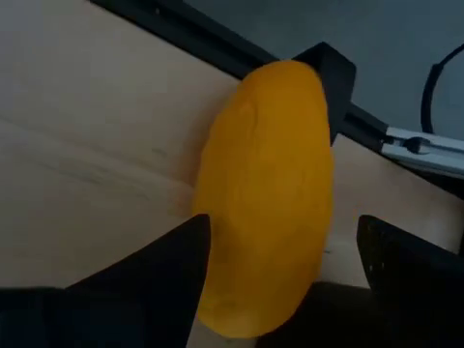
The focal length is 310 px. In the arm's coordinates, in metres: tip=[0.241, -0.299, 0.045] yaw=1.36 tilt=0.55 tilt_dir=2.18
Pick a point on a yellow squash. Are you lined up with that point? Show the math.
Yellow squash: at (265, 175)
Where the gripper would land: (288, 230)
Error right in the picture: about -0.008 m
Error up in the picture: about 0.020 m
Picture right, in the arm's axes = (cos(yaw), sin(yaw)) = (cos(1.36), sin(1.36)) = (0.209, 0.978)
Picture up, in the arm's axes = (-sin(yaw), cos(yaw)) = (-0.978, 0.209)
Move = error right * picture right + error up * picture up = -0.008 * (0.209, 0.978) + 0.020 * (-0.978, 0.209) = (-0.021, -0.004) m
Goal = tip + move = (0.241, -0.299) + (-0.021, -0.004) = (0.220, -0.303) m
Length of the move = sqrt((-0.021)^2 + (-0.004)^2) = 0.021 m
Lined up (within 0.02 m)? 0.021 >= 0.02, so no
